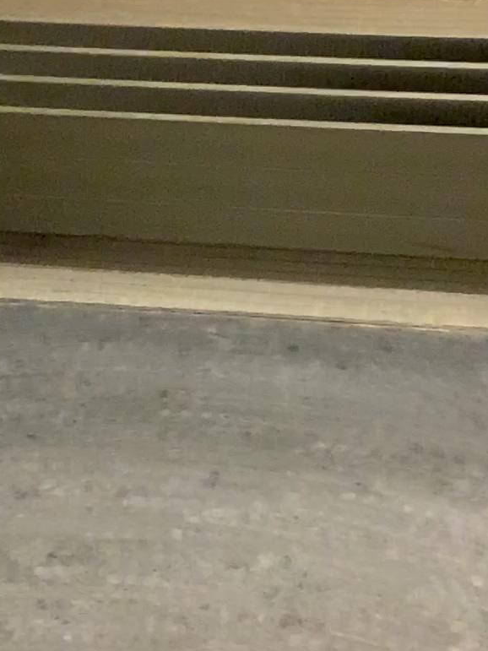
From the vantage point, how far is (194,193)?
1698 mm

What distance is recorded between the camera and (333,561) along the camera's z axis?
5.04 feet

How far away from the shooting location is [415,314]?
5.84 feet

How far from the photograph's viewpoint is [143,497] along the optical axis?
1592 millimetres

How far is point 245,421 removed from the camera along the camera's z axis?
1.66 m

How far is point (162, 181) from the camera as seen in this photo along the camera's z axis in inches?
66.5

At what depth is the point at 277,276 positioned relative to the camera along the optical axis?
184cm

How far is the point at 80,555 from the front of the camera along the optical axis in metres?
1.54
